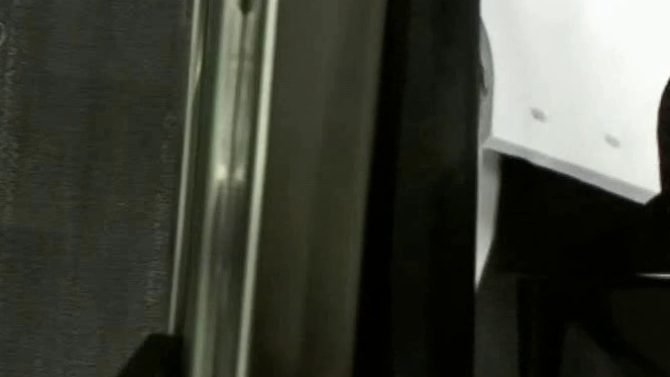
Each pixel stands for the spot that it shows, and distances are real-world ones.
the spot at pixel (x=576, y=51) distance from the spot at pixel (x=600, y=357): 8 cm
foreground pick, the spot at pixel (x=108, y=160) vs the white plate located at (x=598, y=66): the white plate located at (x=598, y=66)
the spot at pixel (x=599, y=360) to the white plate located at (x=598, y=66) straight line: 8 cm
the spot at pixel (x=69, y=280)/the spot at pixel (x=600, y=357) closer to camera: the spot at pixel (x=600, y=357)
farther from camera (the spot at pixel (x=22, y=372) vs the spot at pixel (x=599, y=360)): the spot at pixel (x=22, y=372)
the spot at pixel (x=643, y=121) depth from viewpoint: 21 cm
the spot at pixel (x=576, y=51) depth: 20 cm
